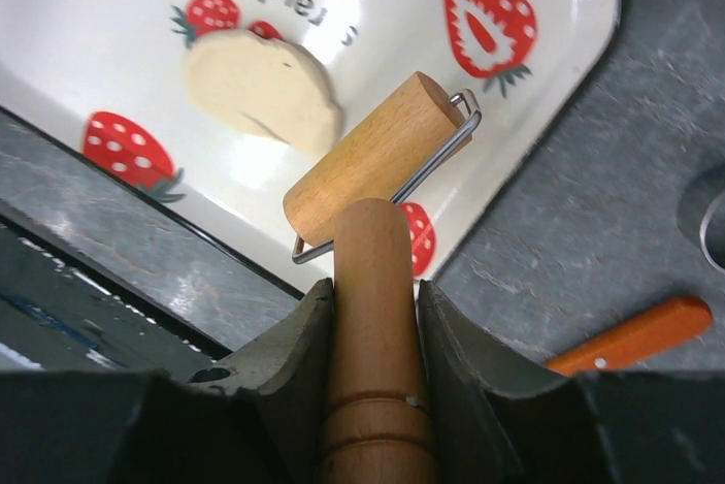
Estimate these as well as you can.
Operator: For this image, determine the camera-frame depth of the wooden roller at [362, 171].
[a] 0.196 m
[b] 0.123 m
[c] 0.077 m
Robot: [a] 0.196 m
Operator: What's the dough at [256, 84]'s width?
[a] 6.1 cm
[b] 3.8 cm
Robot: [a] 6.1 cm
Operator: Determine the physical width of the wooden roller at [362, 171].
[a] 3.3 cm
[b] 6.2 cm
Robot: [a] 3.3 cm
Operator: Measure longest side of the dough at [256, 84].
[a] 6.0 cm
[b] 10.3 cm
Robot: [b] 10.3 cm
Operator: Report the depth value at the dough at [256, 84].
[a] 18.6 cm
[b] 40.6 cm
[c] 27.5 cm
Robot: [c] 27.5 cm
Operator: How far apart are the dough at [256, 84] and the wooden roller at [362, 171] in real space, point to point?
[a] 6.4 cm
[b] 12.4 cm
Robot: [b] 12.4 cm
